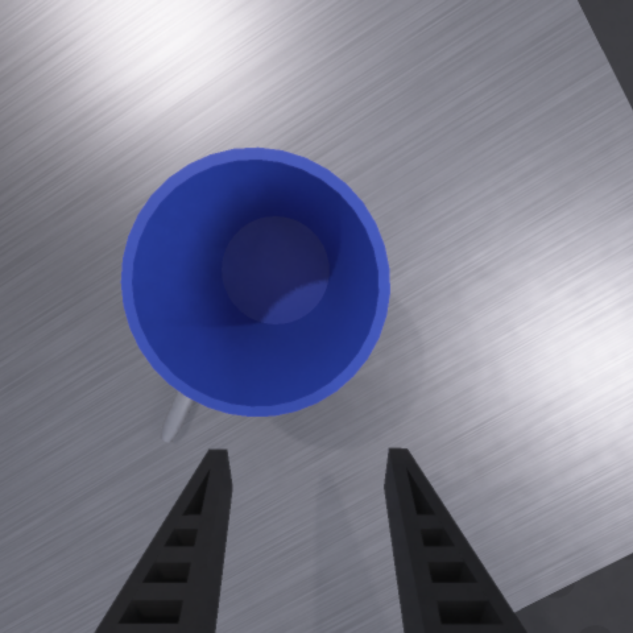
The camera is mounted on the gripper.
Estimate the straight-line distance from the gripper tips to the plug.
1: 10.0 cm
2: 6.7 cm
1

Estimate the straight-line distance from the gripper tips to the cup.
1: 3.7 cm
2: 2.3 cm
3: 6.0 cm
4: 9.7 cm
4

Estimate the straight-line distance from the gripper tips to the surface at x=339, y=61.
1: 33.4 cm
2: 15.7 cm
2

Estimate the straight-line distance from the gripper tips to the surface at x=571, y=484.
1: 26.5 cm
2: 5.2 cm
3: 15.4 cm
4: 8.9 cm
3

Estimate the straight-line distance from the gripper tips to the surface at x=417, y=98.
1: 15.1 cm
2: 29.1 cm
1

